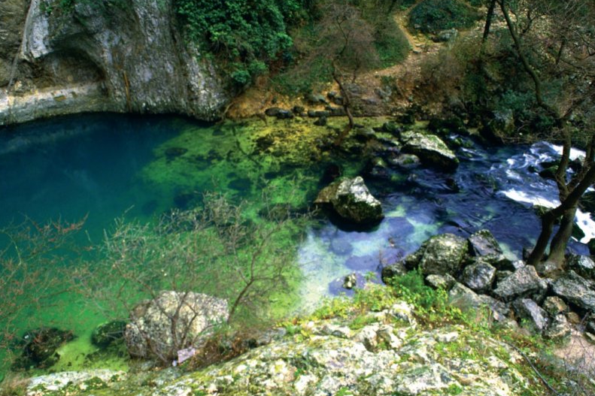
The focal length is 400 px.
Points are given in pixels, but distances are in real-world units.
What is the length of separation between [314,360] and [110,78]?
2123cm

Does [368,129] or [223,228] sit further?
[368,129]

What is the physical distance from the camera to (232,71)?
21.2 meters

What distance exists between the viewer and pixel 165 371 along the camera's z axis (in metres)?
7.96

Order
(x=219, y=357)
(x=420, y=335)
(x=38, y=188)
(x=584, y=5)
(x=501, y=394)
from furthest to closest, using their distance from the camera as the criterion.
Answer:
(x=38, y=188)
(x=584, y=5)
(x=219, y=357)
(x=420, y=335)
(x=501, y=394)

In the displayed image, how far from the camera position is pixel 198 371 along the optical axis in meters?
6.99

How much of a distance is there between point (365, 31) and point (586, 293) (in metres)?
14.7

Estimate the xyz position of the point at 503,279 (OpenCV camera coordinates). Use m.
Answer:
(5.75, 2.29, 10.96)

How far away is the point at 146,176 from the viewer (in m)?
18.2

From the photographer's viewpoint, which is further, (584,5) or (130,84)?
(130,84)

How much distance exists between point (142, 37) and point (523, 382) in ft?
71.9

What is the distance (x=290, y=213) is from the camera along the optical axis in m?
14.9

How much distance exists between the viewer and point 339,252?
1323 cm

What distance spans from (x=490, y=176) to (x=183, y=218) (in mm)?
12692

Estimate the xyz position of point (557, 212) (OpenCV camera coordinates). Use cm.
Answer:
(710, 39, 1075)

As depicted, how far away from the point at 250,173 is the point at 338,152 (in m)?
4.30

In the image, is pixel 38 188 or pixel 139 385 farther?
pixel 38 188

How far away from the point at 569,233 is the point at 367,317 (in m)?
7.67

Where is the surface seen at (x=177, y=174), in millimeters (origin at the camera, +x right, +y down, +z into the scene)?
(-5341, -1031, 17995)

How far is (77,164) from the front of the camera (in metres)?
19.7

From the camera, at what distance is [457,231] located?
46.1 feet

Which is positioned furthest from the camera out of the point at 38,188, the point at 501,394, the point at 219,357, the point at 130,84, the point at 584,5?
the point at 130,84

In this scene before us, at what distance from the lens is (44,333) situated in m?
10.6
